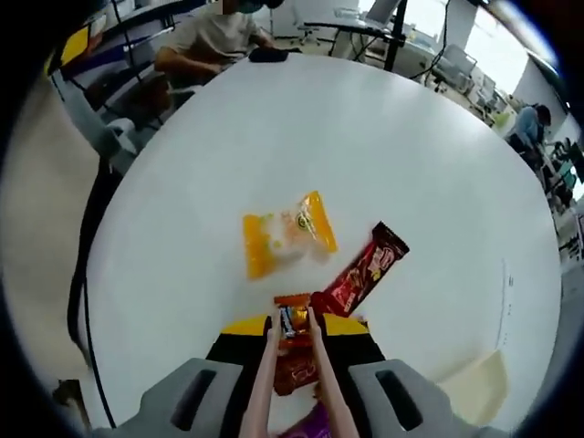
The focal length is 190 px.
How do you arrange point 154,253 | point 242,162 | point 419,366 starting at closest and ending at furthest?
1. point 419,366
2. point 154,253
3. point 242,162

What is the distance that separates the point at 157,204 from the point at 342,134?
234mm

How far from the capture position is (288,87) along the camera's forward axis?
0.267 metres

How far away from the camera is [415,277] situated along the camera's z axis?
14.7cm

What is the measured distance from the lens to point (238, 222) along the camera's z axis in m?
0.168

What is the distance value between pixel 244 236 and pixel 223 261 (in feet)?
0.092

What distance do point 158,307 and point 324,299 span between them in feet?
0.492

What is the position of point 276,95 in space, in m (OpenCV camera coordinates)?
(-0.031, -0.206, 0.254)

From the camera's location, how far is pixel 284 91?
0.260 meters

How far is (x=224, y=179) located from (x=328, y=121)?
0.150 m

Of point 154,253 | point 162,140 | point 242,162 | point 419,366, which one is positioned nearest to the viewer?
point 419,366

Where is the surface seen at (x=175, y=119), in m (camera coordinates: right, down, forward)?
(-0.203, -0.180, 0.243)

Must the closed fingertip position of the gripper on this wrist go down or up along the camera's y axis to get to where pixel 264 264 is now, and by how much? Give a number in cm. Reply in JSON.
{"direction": "up", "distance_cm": 2.6}

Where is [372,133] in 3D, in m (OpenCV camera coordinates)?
(0.101, -0.120, 0.218)

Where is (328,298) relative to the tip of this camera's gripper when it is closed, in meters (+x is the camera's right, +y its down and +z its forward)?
(0.012, -0.002, 0.006)

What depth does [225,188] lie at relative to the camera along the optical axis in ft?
0.597

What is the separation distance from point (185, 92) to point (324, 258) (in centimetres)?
85.4

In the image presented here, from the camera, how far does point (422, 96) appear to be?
0.965 ft

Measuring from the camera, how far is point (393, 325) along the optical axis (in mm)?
131

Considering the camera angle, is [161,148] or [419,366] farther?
[161,148]

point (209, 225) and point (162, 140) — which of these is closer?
point (209, 225)

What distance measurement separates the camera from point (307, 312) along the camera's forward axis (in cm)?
12.5

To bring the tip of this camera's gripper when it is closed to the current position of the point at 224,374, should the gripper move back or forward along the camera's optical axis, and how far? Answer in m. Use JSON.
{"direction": "back", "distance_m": 0.080}

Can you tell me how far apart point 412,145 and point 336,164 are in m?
0.129

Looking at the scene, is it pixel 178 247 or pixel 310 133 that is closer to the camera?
pixel 178 247

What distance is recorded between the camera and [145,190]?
185 millimetres

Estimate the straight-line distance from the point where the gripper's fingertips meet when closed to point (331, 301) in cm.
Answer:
1.6
